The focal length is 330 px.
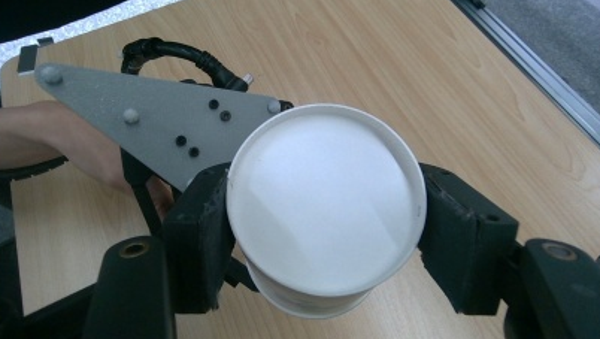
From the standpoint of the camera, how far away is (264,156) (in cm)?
8.7

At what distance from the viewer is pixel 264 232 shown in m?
0.079

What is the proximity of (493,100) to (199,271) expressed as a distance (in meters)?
0.417

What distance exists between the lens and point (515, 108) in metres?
0.380

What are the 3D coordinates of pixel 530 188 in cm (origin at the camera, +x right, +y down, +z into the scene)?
(24.0, 2.0, 34.0)

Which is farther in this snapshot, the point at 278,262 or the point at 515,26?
the point at 515,26

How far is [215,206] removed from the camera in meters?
0.076

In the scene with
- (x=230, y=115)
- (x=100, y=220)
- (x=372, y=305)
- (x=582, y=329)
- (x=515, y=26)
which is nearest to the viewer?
(x=582, y=329)

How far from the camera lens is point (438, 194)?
0.268ft

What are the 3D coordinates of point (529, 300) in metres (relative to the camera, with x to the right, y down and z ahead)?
(0.044, 0.025, 0.062)

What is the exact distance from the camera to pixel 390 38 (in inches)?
16.84

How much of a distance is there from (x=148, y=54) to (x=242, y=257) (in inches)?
8.04

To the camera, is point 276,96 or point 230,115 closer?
point 230,115

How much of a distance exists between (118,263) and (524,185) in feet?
1.278

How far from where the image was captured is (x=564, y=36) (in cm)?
126.2

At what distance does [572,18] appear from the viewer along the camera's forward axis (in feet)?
4.254

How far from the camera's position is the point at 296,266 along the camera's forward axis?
2.95 inches

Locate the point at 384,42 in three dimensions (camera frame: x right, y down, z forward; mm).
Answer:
(110, -166, 425)

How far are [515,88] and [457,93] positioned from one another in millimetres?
71

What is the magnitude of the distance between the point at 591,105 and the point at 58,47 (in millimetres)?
1520

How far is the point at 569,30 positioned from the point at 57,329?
1.730 meters

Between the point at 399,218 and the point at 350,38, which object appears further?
the point at 350,38

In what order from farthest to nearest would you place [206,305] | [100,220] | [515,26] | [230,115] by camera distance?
1. [515,26]
2. [100,220]
3. [230,115]
4. [206,305]
